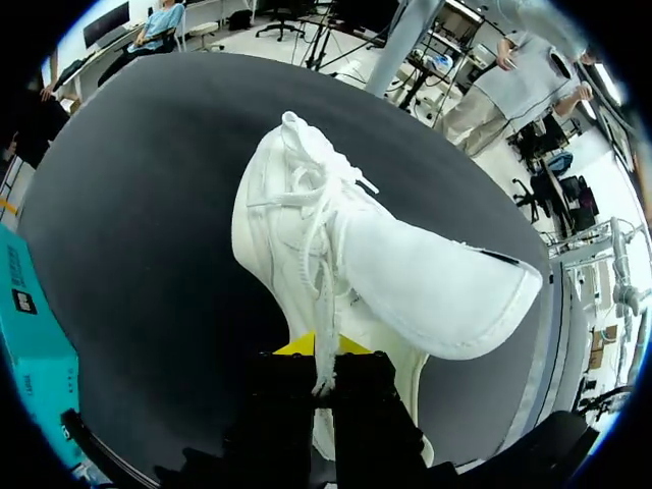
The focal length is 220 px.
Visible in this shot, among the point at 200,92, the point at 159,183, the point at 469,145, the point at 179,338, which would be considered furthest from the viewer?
the point at 469,145

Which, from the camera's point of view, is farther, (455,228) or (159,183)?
(455,228)

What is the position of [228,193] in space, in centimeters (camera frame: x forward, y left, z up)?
(24.1, 11.8, 7.0)

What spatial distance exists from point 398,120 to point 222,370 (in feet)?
1.65

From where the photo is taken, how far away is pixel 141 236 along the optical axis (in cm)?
19.8

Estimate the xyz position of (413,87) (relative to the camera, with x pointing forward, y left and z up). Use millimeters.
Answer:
(832, -475, 869)

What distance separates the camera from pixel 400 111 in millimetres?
378

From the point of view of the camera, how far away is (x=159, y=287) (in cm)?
19.1

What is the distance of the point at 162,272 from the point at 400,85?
1897 mm

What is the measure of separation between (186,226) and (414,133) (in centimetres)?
42.6

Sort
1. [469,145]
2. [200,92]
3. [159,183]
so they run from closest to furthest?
1. [159,183]
2. [200,92]
3. [469,145]

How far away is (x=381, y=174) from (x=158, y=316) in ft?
1.16

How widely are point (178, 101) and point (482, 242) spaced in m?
0.64

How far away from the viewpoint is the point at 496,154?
203.0 cm

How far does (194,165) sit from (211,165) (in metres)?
0.03

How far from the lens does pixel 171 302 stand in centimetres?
19.1

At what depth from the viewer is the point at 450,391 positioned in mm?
232

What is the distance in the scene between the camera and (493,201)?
382mm

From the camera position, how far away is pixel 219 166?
247 millimetres

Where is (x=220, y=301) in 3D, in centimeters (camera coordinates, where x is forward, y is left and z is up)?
(20.6, 11.0, -5.5)

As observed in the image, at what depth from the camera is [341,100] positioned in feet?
1.12

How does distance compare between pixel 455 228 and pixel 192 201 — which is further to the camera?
pixel 455 228
